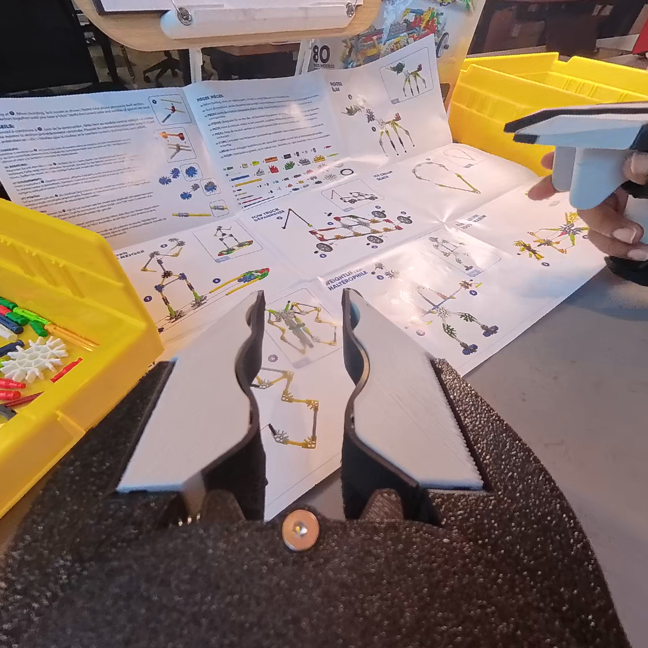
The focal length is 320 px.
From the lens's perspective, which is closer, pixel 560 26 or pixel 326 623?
pixel 326 623

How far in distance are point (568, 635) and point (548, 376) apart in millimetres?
233

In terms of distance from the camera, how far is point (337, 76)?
0.441 metres

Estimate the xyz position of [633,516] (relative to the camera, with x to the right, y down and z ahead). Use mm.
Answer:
(165, 103, 177)

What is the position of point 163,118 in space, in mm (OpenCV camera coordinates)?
(-169, -216, 329)

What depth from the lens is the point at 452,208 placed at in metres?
0.396

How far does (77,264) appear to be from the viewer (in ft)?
0.564

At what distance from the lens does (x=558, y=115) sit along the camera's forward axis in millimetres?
226

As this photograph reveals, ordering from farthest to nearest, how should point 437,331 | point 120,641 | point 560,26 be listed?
point 560,26
point 437,331
point 120,641

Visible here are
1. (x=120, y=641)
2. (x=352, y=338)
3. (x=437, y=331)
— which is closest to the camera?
(x=120, y=641)

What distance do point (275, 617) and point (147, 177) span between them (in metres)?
0.378

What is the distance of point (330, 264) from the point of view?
1.029 ft

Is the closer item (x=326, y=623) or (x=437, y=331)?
(x=326, y=623)

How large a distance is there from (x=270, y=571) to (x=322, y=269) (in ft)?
0.905

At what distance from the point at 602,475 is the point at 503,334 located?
0.108 meters

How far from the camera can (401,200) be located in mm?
407

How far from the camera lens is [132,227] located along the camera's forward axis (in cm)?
31.1

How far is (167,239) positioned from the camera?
323mm

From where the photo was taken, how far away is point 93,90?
162.4 centimetres

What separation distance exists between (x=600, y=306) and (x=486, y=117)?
0.354 meters

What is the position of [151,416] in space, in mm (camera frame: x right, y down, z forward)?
(-42, 22, 75)

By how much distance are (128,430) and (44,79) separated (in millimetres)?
2330

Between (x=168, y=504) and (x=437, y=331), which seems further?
(x=437, y=331)
